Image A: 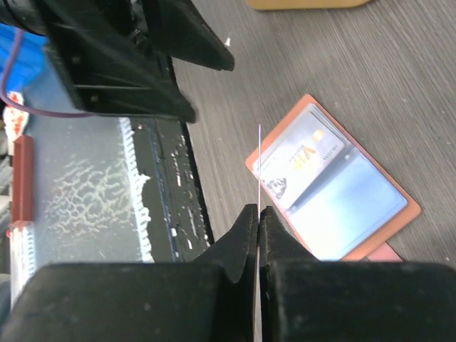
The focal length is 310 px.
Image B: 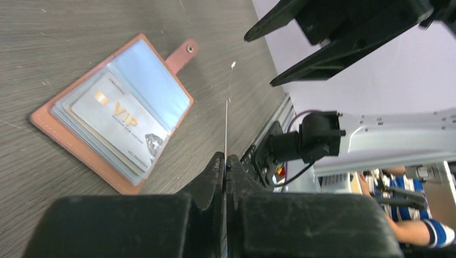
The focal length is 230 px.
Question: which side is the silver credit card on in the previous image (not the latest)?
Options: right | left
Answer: right

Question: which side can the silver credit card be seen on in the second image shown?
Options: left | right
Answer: left

